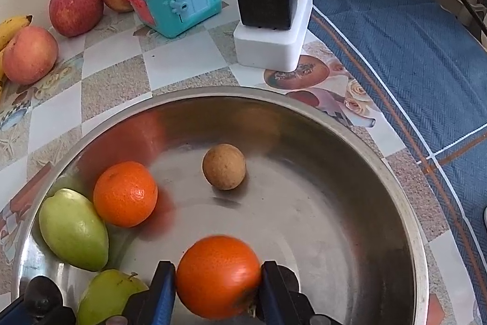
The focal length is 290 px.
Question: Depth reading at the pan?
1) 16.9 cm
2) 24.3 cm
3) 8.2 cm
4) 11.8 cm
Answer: 4)

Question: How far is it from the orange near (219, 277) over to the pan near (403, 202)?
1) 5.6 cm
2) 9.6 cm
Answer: 2)

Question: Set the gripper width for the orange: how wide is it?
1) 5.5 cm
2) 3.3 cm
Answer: 2)

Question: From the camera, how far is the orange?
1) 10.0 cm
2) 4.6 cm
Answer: 1)

